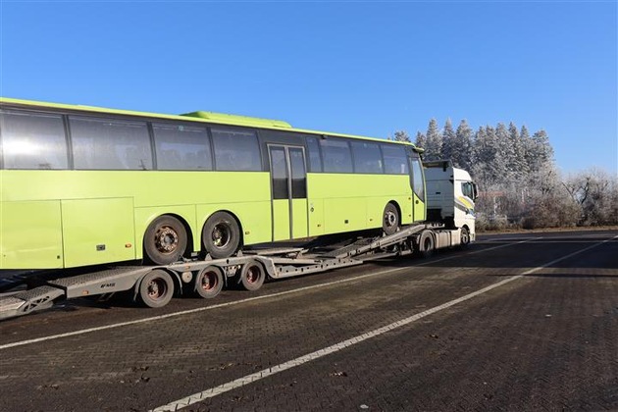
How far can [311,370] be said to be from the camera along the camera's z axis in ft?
19.2

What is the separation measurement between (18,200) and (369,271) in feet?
32.1

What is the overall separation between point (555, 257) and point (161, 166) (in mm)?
14452

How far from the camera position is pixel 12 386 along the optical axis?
5.55 m

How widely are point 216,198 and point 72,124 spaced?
338 centimetres

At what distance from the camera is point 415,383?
535 cm

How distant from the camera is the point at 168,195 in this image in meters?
10.5

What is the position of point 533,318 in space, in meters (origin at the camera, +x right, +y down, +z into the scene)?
(3.69, 1.85, 8.34)

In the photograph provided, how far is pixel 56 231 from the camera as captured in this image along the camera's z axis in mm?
8797

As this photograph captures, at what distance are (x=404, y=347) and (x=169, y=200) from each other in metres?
5.94

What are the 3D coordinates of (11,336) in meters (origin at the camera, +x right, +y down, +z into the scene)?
(-4.69, 2.06, 7.99)

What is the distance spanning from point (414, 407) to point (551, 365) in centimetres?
215

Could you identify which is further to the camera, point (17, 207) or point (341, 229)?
point (341, 229)

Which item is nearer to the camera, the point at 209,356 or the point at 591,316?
the point at 209,356

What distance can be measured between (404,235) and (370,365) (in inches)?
460

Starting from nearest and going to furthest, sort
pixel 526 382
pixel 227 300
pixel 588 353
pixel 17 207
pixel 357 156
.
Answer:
1. pixel 526 382
2. pixel 588 353
3. pixel 17 207
4. pixel 227 300
5. pixel 357 156

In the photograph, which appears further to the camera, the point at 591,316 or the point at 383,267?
the point at 383,267

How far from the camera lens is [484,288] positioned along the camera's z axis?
37.3ft

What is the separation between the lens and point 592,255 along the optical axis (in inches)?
744

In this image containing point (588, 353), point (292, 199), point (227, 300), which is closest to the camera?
point (588, 353)

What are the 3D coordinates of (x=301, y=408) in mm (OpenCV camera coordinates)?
(-69, 1893, 4742)

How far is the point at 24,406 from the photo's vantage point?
194 inches

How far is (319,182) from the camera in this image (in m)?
14.0
